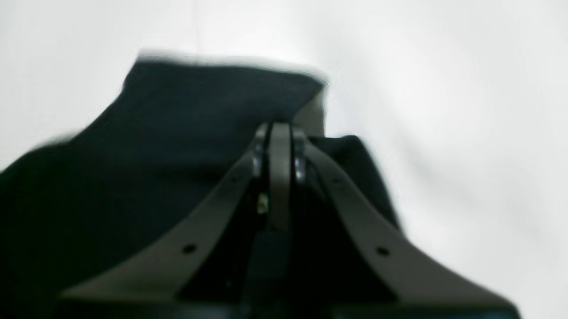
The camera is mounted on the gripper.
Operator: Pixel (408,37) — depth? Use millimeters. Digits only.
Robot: 203
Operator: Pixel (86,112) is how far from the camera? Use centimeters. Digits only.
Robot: 22.5
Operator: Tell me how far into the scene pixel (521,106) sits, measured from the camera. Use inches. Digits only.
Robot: 7.2
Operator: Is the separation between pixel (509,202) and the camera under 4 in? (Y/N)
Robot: N
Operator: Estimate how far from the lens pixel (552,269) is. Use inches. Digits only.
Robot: 6.5
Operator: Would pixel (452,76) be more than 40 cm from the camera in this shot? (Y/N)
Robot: N
